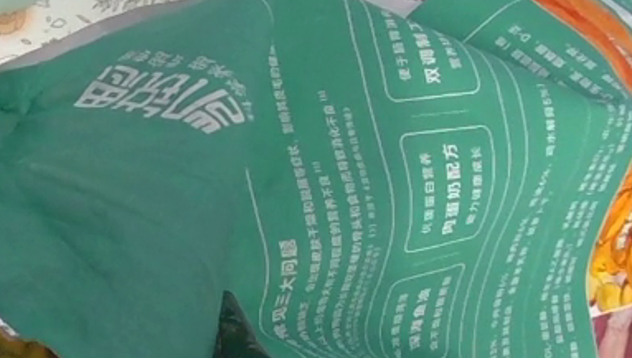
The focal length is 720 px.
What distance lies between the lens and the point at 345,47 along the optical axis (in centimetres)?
17.3

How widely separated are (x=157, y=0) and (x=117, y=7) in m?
0.02

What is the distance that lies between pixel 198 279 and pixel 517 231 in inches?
4.62

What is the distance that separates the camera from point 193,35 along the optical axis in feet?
0.47

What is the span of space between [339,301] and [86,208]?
78 mm

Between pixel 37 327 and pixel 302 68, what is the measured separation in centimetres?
9.3

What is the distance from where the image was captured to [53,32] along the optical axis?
1.326ft

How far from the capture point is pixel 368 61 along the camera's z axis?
0.577ft

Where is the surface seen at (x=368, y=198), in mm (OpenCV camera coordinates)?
(12, 5, 172)

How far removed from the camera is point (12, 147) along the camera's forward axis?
0.388ft

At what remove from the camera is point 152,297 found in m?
0.10

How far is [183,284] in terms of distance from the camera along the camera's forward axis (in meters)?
0.10

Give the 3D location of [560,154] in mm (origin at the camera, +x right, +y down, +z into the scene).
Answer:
(65, -6, 206)

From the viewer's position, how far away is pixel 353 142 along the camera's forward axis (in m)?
0.17

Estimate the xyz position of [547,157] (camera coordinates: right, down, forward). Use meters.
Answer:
(0.061, -0.005, 0.203)

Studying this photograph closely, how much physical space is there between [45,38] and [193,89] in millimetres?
313

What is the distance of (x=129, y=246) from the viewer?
104 mm
